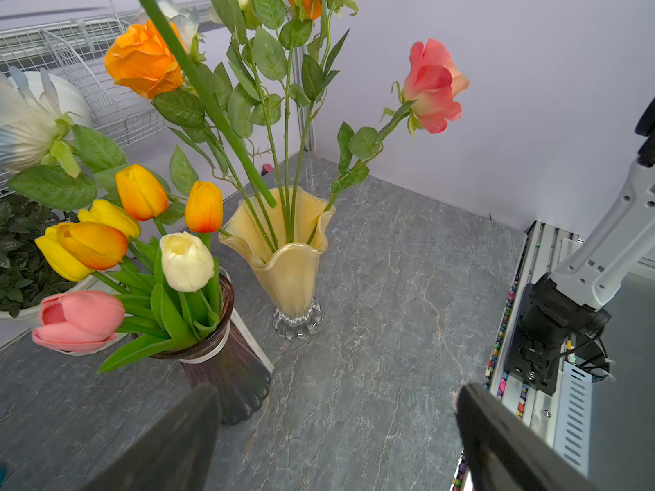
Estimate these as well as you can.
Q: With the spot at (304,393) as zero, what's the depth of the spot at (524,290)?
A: Approx. 105 millimeters.
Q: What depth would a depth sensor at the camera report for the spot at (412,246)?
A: Approx. 628 millimeters.
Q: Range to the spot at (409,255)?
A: Approx. 613 millimeters.
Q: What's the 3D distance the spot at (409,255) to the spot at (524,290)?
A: Approx. 227 millimeters.
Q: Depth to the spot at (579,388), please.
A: Approx. 420 millimeters.
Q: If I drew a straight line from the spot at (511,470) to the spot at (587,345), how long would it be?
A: Approx. 568 millimeters.
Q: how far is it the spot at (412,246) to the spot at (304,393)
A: Approx. 369 millimeters.
